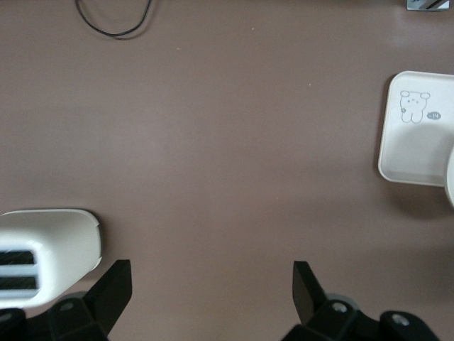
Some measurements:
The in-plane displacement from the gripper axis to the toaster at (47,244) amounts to 28cm left and 7cm down.
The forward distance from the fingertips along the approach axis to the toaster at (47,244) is 26cm.
